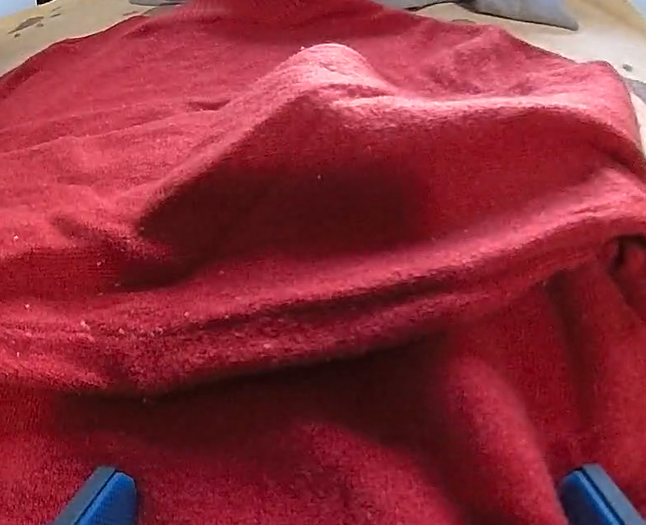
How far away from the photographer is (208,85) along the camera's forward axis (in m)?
0.23

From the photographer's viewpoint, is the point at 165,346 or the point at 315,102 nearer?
the point at 165,346

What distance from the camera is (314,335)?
11.3cm

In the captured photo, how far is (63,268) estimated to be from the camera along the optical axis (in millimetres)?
136

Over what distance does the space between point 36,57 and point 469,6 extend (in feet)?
1.01

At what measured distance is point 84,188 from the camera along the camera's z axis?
165mm

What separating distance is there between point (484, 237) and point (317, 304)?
0.05 meters

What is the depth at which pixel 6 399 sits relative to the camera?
0.12 meters

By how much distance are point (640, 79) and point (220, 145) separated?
0.28 metres

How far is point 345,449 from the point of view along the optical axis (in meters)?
0.11

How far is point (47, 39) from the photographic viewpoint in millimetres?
353

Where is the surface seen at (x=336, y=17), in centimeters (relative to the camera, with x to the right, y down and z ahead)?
(0.7, -14.6, 27.5)

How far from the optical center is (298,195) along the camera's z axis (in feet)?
0.46

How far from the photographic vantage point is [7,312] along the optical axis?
130mm

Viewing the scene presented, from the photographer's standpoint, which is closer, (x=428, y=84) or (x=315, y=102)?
(x=315, y=102)

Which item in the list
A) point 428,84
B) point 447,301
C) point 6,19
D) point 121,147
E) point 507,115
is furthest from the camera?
point 6,19

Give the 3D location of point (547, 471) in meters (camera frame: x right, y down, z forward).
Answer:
(0.050, 0.045, 0.097)

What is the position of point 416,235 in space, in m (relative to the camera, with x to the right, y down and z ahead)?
(0.026, -0.008, 0.137)

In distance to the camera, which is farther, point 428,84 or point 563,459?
point 428,84

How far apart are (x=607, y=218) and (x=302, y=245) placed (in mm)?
83

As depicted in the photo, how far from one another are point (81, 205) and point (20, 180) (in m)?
0.05

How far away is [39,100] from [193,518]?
250 mm

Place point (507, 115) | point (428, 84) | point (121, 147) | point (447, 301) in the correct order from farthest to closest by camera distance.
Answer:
point (428, 84), point (121, 147), point (507, 115), point (447, 301)
